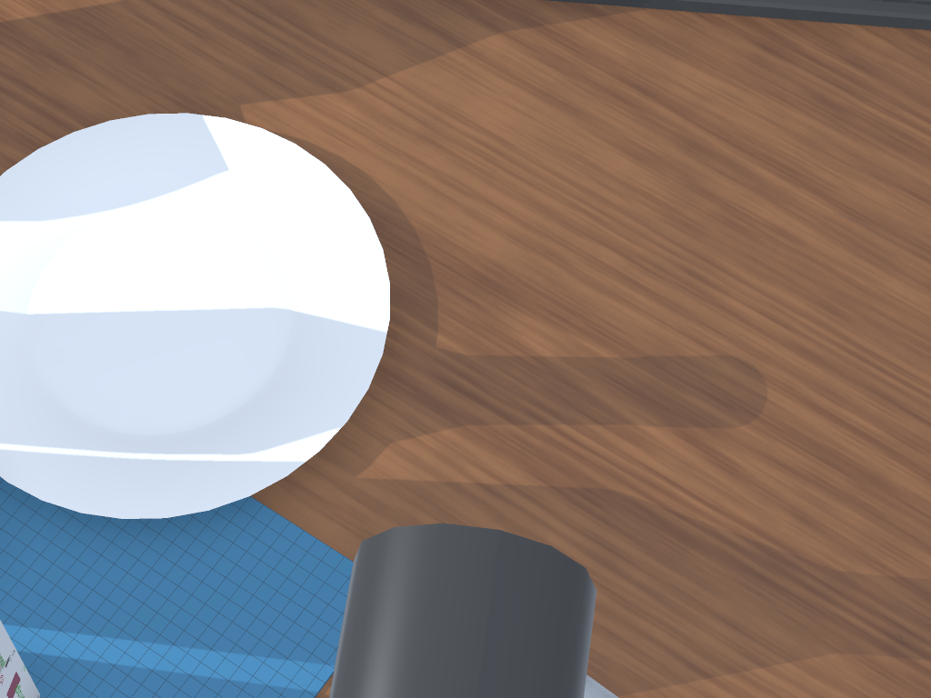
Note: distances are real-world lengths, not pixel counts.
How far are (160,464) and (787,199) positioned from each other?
38.8 cm

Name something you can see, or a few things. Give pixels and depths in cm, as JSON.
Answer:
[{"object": "plate", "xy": [179, 314], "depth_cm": 123.6}]

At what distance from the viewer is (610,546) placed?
46.11 inches

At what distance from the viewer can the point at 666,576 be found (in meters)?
1.163

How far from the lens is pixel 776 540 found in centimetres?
117.2

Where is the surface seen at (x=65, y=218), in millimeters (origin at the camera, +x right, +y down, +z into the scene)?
(-228, -74, 1263)

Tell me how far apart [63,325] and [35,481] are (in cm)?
10.1

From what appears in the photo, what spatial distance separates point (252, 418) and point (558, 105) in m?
0.270

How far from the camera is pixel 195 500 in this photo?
1169 millimetres

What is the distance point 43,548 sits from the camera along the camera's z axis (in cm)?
117.3

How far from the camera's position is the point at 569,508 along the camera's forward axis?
1.182 metres

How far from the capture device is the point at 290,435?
3.900 feet

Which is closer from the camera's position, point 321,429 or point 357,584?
point 357,584

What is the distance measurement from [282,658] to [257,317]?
0.200m

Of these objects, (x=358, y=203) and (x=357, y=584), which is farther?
(x=358, y=203)

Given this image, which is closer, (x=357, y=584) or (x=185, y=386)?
(x=357, y=584)

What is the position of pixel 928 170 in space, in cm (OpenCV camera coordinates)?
(26.7, -10.3, 128.1)

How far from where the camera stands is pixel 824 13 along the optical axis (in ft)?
4.342
